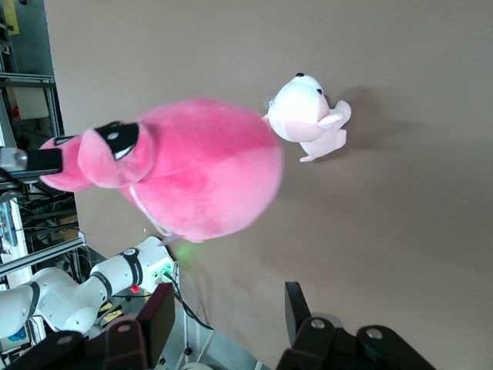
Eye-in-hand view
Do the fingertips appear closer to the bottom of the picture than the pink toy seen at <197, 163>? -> Yes.
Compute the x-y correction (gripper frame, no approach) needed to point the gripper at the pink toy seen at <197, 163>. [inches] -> 1.7 inches to the left, then 2.6 inches up.
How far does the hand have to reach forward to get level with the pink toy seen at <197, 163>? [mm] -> 173 millimetres.
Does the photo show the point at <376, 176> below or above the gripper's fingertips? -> Above.
